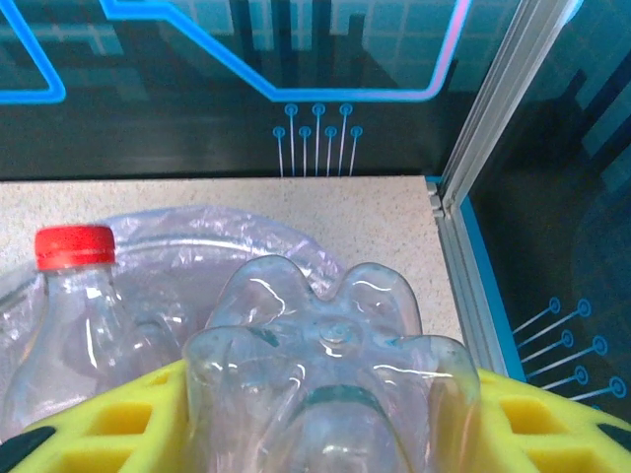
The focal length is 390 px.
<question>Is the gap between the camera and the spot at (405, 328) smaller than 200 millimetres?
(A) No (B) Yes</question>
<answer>B</answer>
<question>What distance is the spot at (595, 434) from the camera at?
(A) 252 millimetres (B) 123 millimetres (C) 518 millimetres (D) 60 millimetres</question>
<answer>D</answer>
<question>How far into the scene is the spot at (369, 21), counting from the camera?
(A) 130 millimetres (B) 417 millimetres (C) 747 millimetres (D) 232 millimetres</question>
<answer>B</answer>
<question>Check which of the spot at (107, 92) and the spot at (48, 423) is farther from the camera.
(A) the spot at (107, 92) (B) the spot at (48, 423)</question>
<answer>A</answer>
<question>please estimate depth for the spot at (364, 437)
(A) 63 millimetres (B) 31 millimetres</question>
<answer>A</answer>
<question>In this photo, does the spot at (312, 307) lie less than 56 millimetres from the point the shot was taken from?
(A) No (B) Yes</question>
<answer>A</answer>
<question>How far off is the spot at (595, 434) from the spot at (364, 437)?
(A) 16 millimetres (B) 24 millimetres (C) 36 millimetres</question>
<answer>C</answer>
